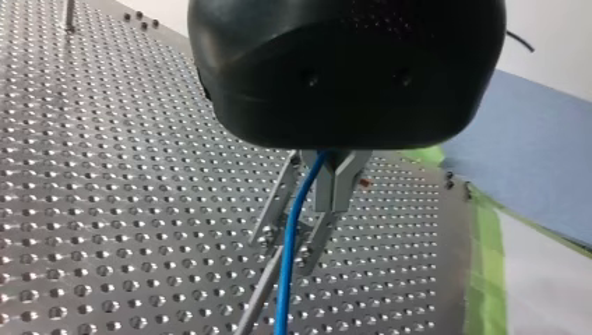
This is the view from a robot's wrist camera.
| the thin post at <259, 296> camera distance | 215 mm |
| deeper of point <383, 152> and point <145, 222> | point <383, 152> |
| depth to point <401, 172> | 576 mm |
| range to point <267, 237> | 194 mm |
| line length point <145, 222> to point <238, 286> | 88 mm |
| point <133, 254> z distance from camera | 300 mm |
| point <133, 254> to the thin post at <259, 296> dist | 129 mm |
| point <267, 237> ↔ point <73, 236> distance | 173 mm |
